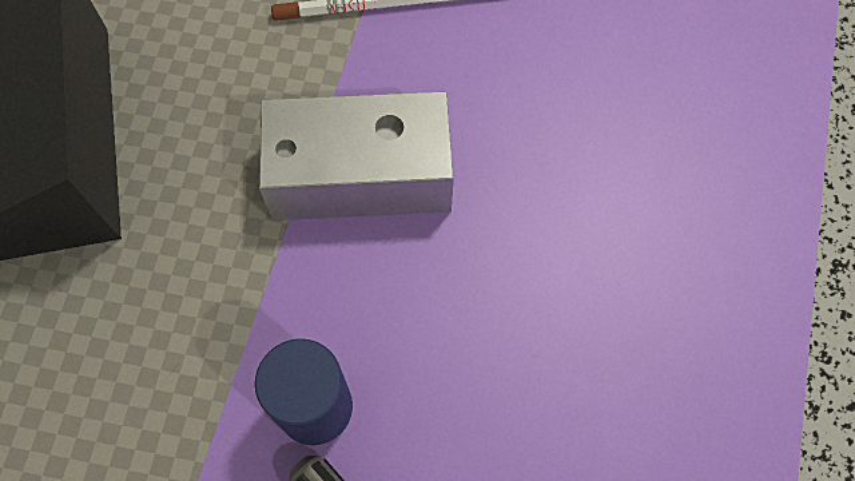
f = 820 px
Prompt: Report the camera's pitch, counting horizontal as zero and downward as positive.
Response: 68 deg

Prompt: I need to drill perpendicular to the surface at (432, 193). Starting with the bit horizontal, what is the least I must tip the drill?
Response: 0 deg

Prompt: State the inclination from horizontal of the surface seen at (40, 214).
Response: 90 deg

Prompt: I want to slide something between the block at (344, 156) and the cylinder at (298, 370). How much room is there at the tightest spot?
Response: 0.070 m

